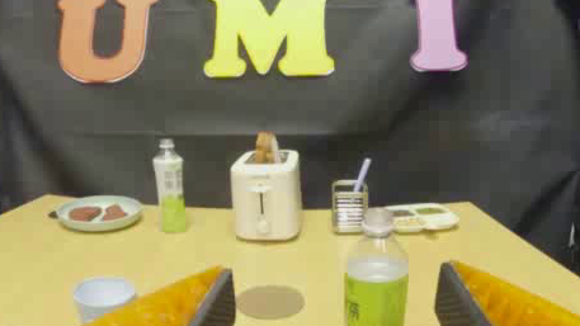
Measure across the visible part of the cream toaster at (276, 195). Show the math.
Physical span ≈ 13.2 cm
Opposite edges: (232, 197), (300, 194)
Span in the image = sqrt((300 - 232)^2 + (197 - 194)^2) = 68 px
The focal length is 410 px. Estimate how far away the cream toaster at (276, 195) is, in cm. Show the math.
Distance = focal length * physical span / span in the image = 410 * 13.2 / 68 = 79.6 cm
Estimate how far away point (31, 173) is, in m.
0.954
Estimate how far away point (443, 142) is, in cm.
108.4
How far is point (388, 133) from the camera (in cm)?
108.2
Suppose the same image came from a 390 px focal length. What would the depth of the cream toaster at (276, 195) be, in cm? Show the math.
Distance = focal length * physical span / span in the image = 390 * 13.2 / 68 = 75.7 cm
